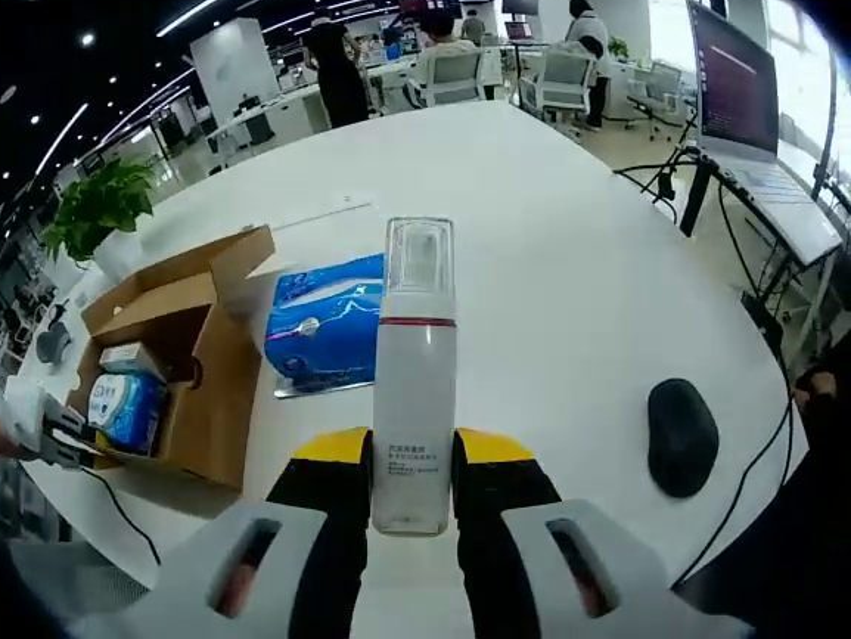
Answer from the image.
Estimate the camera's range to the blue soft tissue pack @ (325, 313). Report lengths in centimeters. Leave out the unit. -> 24.3
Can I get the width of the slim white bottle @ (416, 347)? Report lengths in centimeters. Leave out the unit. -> 2.6
